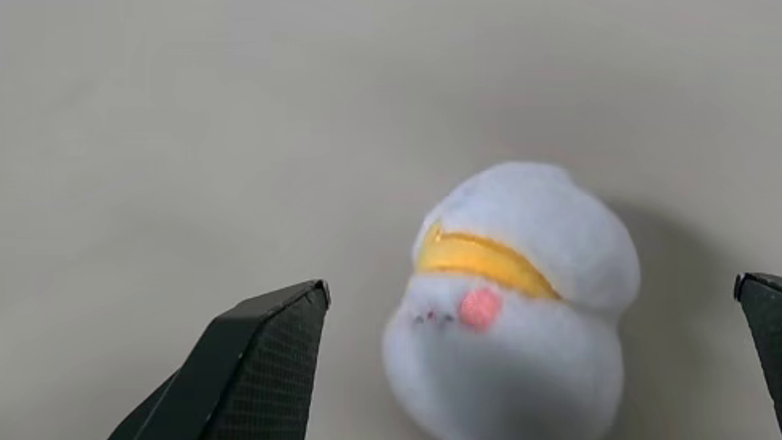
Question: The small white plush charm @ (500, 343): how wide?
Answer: 5.4 centimetres

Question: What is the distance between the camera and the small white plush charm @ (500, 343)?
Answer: 12.1 centimetres

